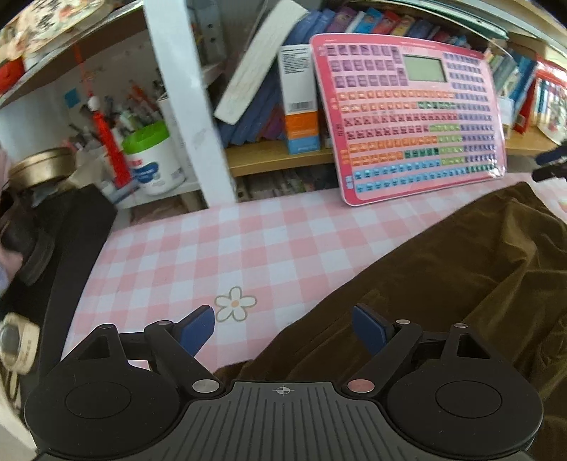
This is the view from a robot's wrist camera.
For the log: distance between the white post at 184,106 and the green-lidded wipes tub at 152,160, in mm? Roughly 130 millimetres.
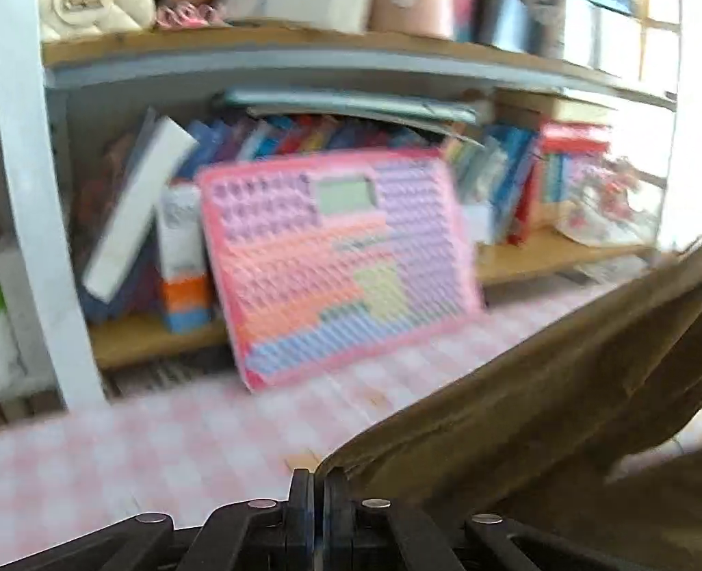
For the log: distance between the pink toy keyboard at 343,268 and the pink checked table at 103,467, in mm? Roughly 295 millimetres.
